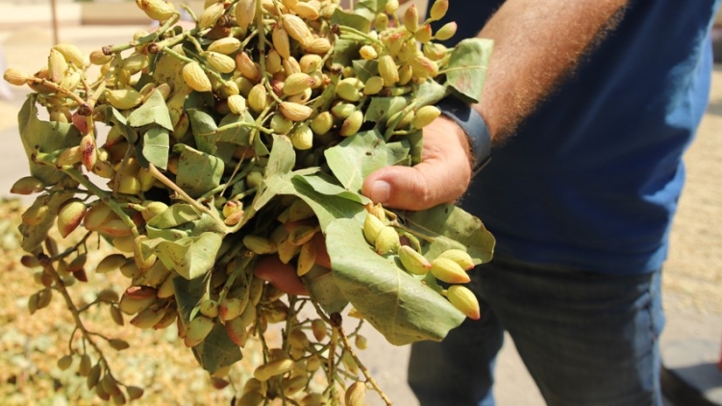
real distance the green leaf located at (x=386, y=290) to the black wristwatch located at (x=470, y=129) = 0.196 meters
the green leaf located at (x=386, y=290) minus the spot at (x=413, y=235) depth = -0.073 meters
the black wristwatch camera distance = 0.634 meters
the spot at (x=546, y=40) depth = 0.715 meters
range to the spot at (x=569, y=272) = 0.921 meters
